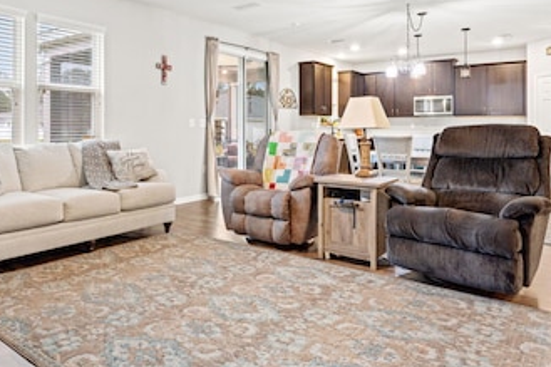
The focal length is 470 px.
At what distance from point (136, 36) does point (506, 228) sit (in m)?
4.22

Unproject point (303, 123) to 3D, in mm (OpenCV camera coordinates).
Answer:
(492, -1208, 9494)

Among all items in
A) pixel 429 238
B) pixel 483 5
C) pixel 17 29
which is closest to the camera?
pixel 429 238

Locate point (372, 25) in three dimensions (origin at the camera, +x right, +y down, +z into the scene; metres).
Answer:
(1.39, -2.36, 7.25)

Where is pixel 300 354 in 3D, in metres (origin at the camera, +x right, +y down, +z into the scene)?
(0.09, 0.79, 2.41)

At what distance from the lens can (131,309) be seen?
276 cm

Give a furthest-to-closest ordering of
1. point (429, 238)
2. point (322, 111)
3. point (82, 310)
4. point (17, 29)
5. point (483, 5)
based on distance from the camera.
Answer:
point (322, 111), point (483, 5), point (17, 29), point (429, 238), point (82, 310)

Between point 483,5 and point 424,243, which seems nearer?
point 424,243

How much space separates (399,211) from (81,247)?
2.61 metres

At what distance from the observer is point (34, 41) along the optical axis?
4.20 m

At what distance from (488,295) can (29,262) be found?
3.24m

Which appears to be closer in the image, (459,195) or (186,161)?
(459,195)

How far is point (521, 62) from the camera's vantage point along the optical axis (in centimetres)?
942

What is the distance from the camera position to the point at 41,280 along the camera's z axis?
311cm

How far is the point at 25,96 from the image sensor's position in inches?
165

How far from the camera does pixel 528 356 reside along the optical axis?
2.61 m

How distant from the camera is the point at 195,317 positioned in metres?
2.72

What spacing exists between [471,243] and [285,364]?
1.56 m

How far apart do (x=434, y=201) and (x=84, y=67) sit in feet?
11.9

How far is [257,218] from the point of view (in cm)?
433

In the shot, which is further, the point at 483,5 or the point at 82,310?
the point at 483,5

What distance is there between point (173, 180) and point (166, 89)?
3.93ft

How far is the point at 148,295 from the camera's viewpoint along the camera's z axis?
2984 mm
